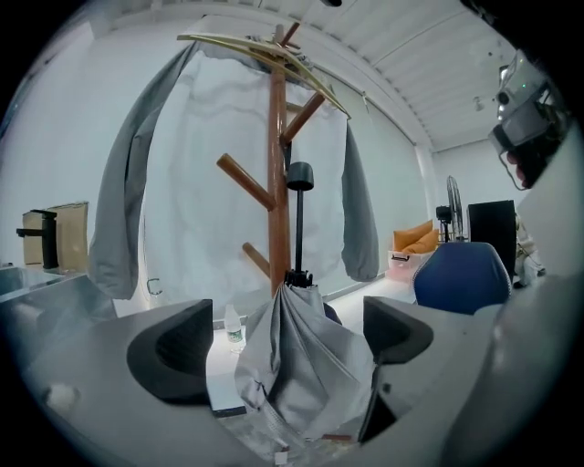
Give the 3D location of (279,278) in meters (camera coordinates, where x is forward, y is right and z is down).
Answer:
(0.193, -0.018, 0.067)

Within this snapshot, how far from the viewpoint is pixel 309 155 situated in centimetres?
26.5

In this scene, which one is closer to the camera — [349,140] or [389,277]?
[349,140]

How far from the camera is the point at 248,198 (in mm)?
236

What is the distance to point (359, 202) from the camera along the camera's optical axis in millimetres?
313

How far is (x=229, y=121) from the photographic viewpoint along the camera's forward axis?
0.201 metres

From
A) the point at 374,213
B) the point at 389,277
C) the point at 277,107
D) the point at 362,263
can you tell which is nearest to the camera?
the point at 277,107

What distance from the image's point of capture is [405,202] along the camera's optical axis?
1366 millimetres

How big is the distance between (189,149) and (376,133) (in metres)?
1.797

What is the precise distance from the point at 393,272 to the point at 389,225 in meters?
0.463

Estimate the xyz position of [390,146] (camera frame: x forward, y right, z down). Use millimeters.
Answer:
(1332, 1220, -1076)

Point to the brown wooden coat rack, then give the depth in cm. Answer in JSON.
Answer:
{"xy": [278, 138], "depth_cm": 19.1}

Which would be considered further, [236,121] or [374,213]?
[374,213]

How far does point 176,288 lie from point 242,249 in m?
0.130

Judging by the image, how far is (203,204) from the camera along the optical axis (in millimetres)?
193

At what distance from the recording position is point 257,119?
8.98 inches

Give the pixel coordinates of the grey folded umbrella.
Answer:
[301, 384]

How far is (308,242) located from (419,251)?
48.40 inches

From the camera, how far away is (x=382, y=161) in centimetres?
118.1
